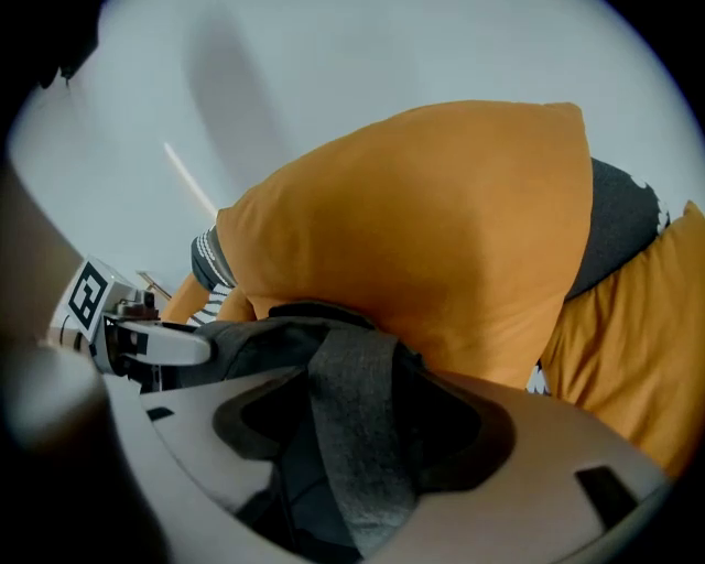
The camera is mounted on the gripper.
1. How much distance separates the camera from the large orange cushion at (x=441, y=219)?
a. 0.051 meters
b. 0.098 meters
b
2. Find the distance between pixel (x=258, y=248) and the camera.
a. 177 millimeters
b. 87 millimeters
a
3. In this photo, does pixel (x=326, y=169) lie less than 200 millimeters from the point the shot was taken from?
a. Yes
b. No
a
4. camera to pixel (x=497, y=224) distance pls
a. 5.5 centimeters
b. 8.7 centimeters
b
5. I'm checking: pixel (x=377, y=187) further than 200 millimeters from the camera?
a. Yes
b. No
b
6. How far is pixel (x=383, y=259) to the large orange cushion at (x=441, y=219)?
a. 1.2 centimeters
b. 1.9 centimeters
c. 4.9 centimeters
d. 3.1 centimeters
c
